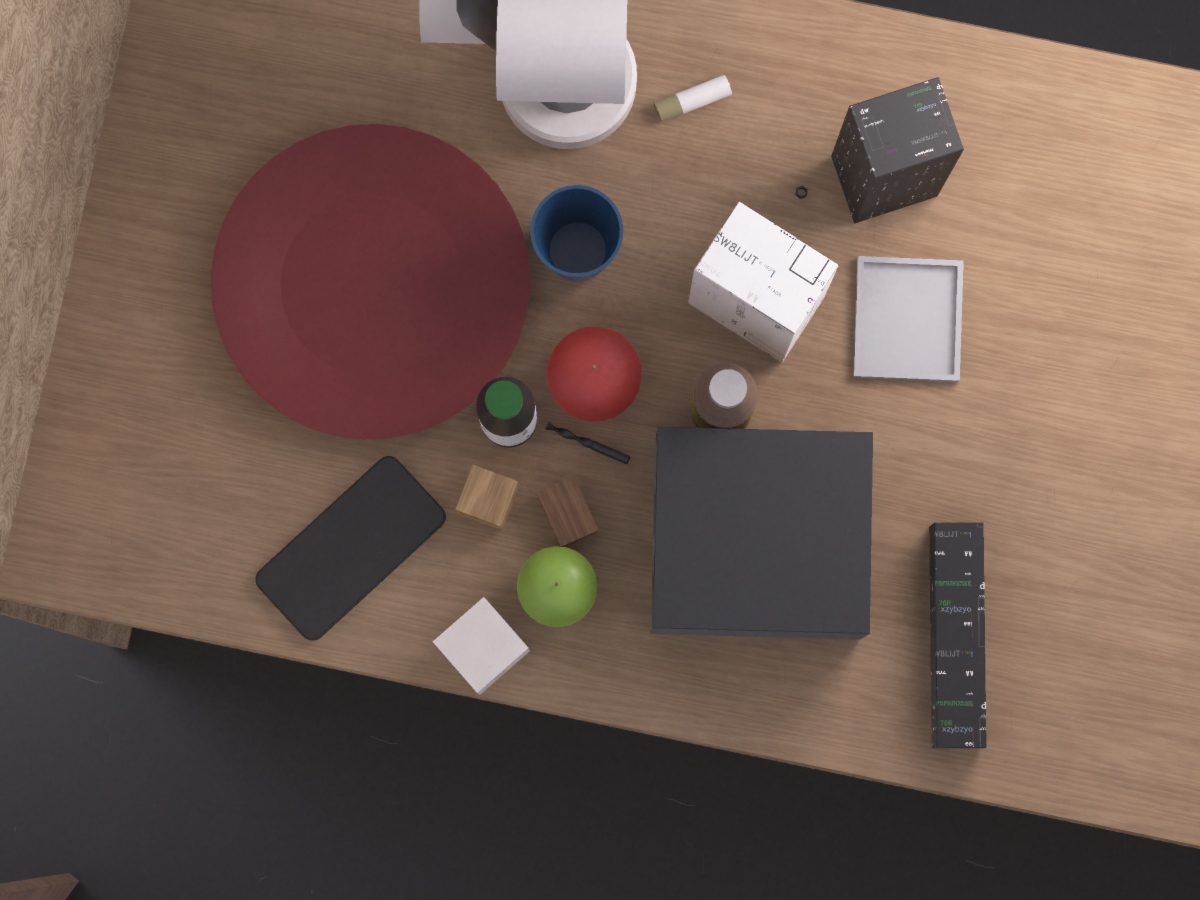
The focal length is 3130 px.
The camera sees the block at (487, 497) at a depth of 2.60 meters.
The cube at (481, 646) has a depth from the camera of 2.57 meters.
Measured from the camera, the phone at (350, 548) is 2.62 meters away.
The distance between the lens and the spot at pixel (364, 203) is 2.66 meters.
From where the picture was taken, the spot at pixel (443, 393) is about 2.63 meters away.
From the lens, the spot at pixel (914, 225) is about 2.66 meters away.
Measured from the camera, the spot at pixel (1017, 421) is 2.64 meters away.
